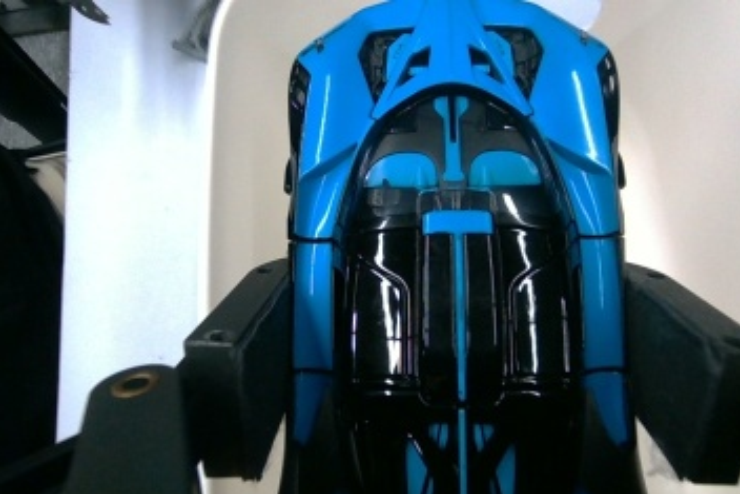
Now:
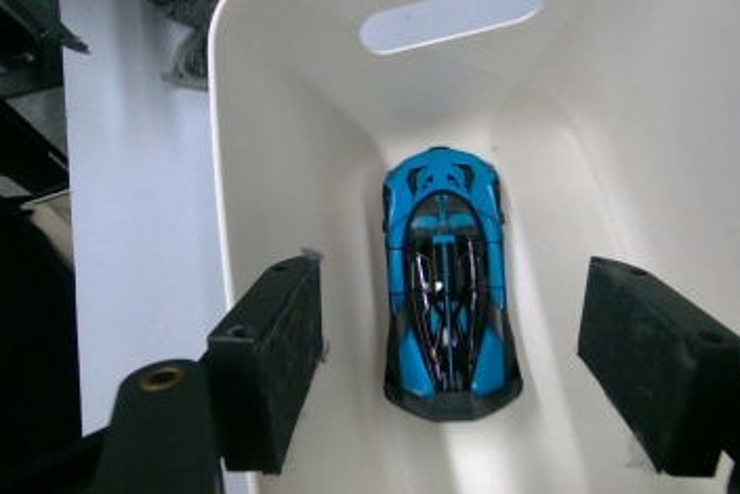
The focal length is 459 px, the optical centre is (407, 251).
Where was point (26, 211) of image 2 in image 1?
[30, 168]
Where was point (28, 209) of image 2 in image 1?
[32, 166]
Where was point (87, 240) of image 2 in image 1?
[87, 216]
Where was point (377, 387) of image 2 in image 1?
hidden
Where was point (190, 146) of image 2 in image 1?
[202, 126]
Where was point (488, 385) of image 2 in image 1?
hidden
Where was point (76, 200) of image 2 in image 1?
[79, 172]
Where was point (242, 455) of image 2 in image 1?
on the gripper
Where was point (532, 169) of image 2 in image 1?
hidden
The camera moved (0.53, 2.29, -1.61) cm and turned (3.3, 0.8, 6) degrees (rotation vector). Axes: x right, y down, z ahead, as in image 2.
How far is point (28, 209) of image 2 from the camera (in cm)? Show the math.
Same point in image 1: (32, 166)
Lens distortion: small
With the camera's turn undone = (32, 166) rotated by (-3.3, -0.8, -6) degrees = (18, 232)
Parallax in y = 232 - 209 = 23 px
Pixels from centre = 232 - 251 = -19 px
Depth = (focal length · move down - pixels from centre · move ahead) / parallax = (459 · 2.29 - (-19) · (-1.61)) / 23 = (1051.11 - 30.59) / 23 = 1020.52 / 23 = 44.4 cm
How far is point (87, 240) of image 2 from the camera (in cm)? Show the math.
Same point in image 1: (87, 216)
Lens distortion: small
With the camera's turn undone = (87, 216) rotated by (-3.3, -0.8, -6) degrees = (77, 276)
Parallax in y = 276 - 240 = 36 px
Pixels from centre = 276 - 251 = 25 px
Depth = (focal length · move down - pixels from centre · move ahead) / parallax = (459 · 2.29 - 25 · (-1.61)) / 36 = (1051.11 - (-40.25)) / 36 = 1091.36 / 36 = 30.3 cm
